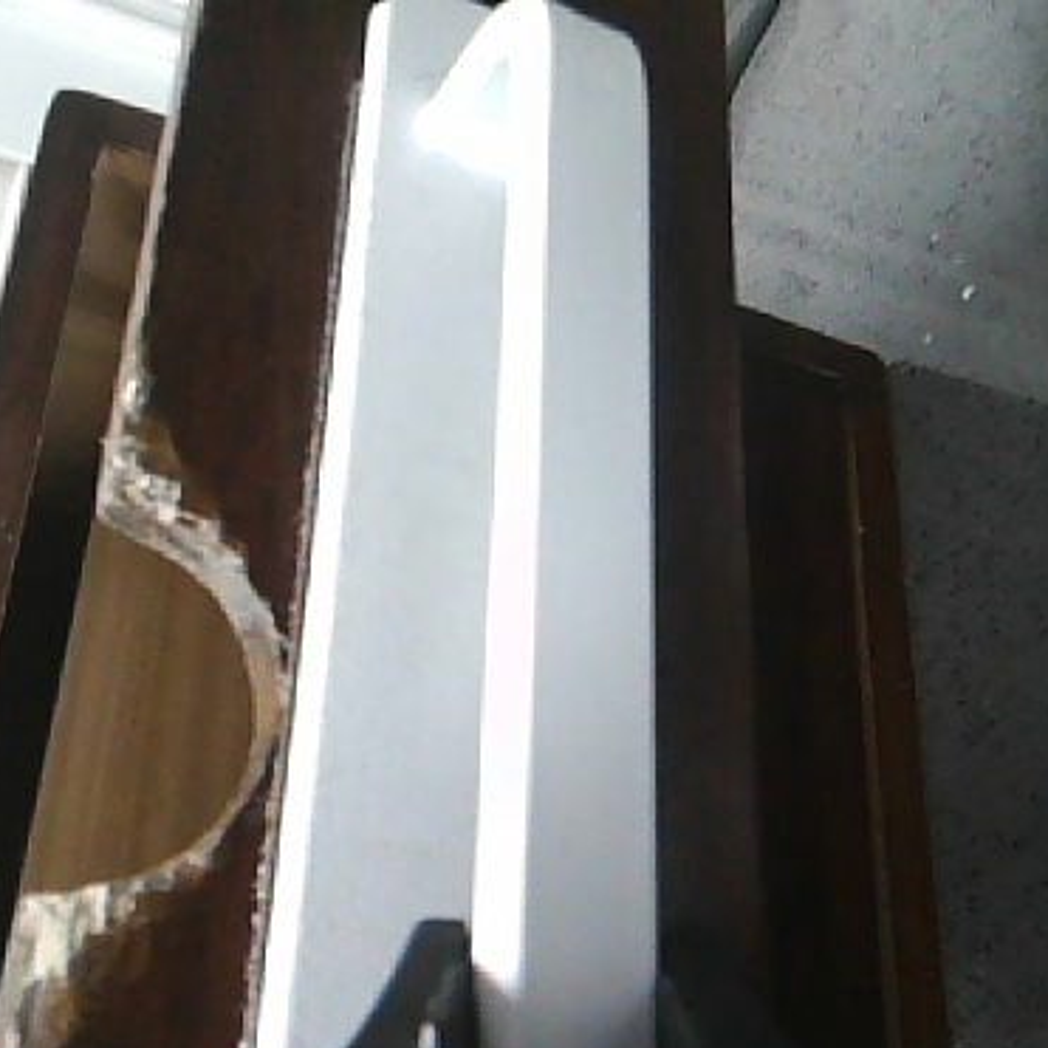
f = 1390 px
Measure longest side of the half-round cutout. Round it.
3 centimetres
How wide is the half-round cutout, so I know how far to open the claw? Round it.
2 centimetres
